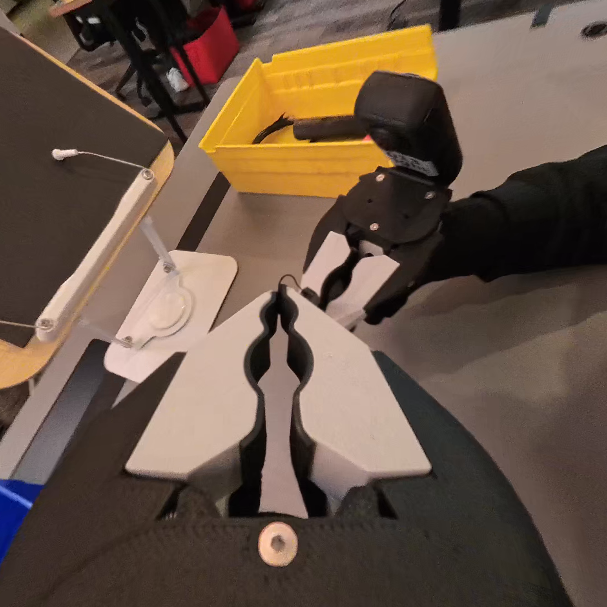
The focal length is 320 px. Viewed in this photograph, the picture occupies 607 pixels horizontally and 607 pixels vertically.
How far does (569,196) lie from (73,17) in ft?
10.371

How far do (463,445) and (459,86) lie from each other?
2.058 ft

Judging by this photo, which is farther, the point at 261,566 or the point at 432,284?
the point at 432,284

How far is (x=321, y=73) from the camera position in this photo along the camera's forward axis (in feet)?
1.783

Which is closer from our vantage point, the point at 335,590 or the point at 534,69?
the point at 335,590

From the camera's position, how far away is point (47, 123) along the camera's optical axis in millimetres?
330

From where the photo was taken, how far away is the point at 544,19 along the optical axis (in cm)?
55.1

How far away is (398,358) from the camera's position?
353mm

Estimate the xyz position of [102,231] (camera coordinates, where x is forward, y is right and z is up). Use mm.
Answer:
(327, -215, 75)

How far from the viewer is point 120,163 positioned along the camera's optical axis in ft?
1.158

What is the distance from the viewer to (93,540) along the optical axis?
4.7 centimetres

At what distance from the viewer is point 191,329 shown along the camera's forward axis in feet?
1.473

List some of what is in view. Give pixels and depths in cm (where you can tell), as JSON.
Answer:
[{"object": "cord", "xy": [284, 287]}, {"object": "yellow bin", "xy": [311, 170], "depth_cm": 45.6}, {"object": "tan-edged dark board", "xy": [5, 152], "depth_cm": 30.7}]

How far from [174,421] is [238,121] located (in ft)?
1.931

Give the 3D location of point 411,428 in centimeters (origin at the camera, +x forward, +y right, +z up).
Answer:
(7.2, 2.4, -2.9)

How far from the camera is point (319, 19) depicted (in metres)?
2.379

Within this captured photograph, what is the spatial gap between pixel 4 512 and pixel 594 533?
1.910 feet
